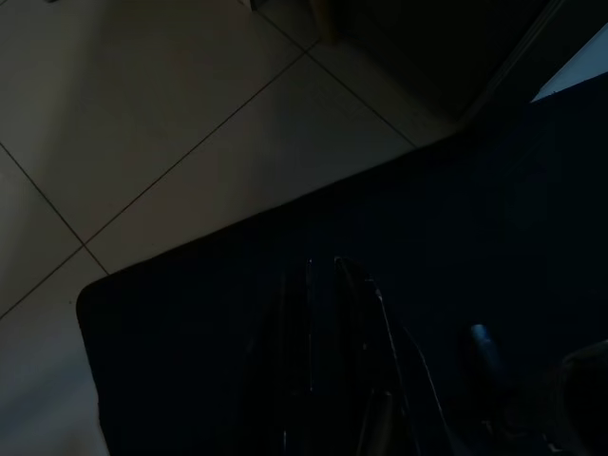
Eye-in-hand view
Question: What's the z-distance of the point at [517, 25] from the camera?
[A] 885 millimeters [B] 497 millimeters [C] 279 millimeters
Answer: B

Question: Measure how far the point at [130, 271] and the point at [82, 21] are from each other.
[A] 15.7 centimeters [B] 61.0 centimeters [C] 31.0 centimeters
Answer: B

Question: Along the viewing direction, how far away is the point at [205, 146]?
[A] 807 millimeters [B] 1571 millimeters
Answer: A

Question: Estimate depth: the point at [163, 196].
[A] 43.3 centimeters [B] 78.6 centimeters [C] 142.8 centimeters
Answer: B

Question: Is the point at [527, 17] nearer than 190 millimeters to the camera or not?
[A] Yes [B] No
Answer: B

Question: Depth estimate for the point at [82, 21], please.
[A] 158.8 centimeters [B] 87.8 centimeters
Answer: B

